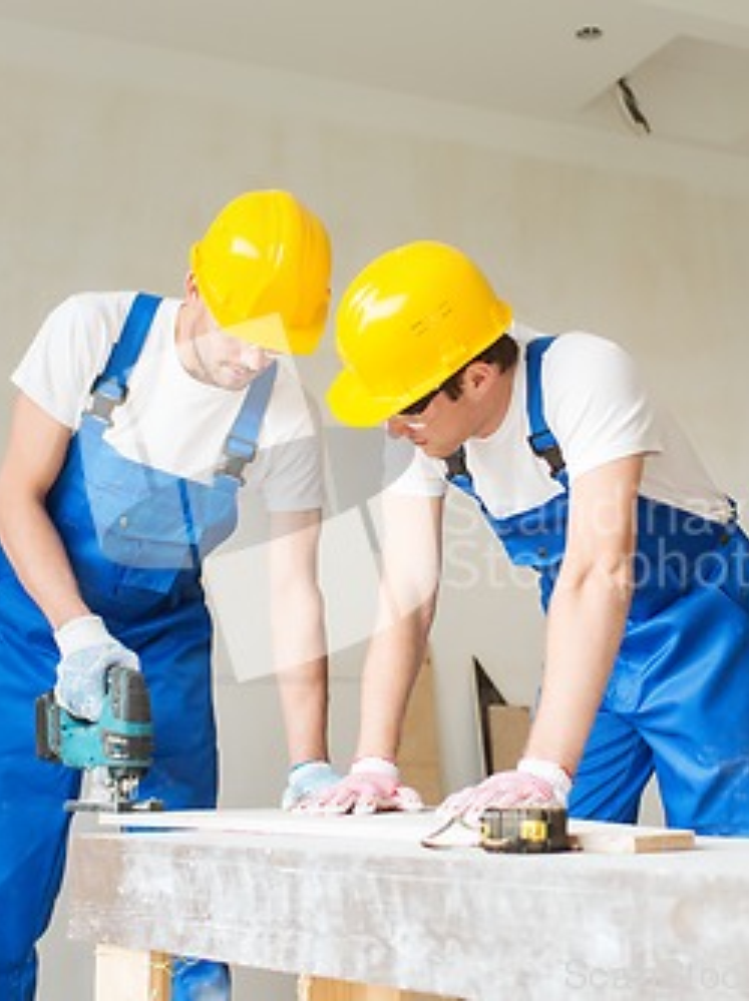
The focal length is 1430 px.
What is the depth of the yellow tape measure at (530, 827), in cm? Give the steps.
Endpoints: (479, 829), (567, 829)
Actual size ~ 8.5 cm
Size in pixels = 567 - 479 = 88 px
Depth = focal length * actual size / size in pixels = 1430 * 8.5 / 88 = 138.1 cm
